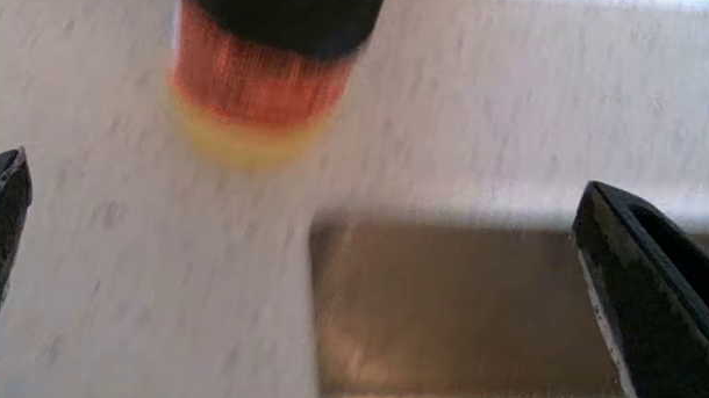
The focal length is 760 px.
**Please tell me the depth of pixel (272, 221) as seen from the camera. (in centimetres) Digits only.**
22.1

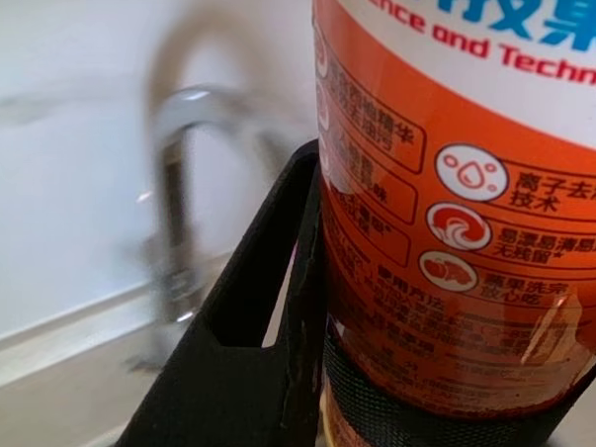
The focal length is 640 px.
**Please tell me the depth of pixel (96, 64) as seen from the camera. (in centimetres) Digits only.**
44.1

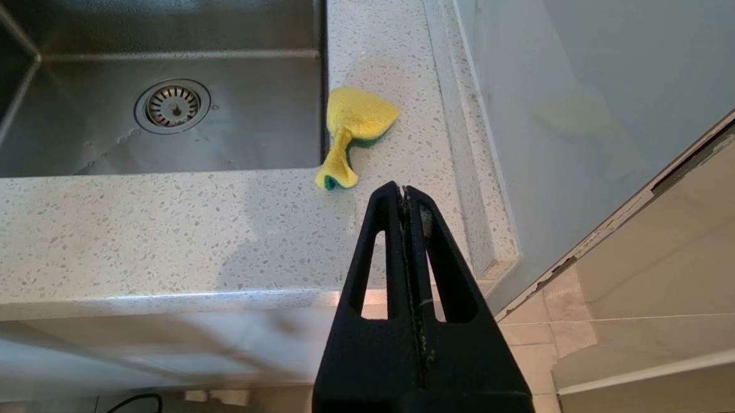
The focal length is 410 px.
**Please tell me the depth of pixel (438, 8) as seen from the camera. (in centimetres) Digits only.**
34.1

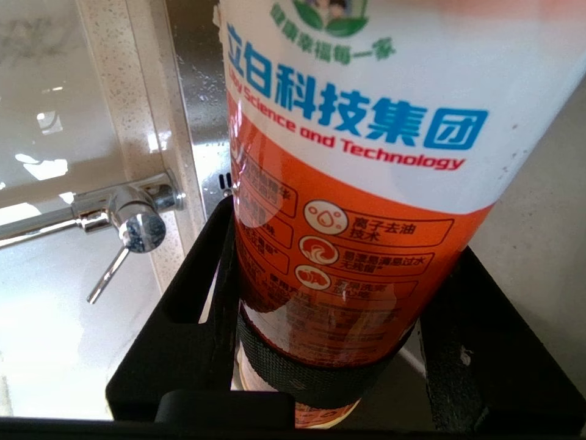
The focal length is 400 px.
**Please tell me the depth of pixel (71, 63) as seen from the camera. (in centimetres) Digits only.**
41.0

